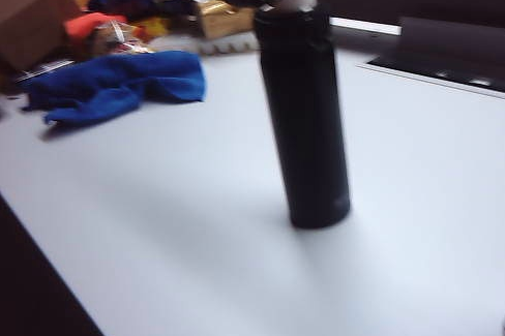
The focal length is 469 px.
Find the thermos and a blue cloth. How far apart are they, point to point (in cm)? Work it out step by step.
Thermos: at (304, 108), depth: about 38.2 cm
Blue cloth: at (118, 83), depth: about 82.1 cm
Offset in the image plane: about 35.5 cm
Depth offset = 82.1 - 38.2 = 43.9 cm
Total distance = sqrt(offset in the image plane^2 + depth offset^2) = sqrt(35.5^2 + 43.9^2) = 56.5 cm
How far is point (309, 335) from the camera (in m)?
0.35
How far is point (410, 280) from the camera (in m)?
0.38
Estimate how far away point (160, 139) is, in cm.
66.6
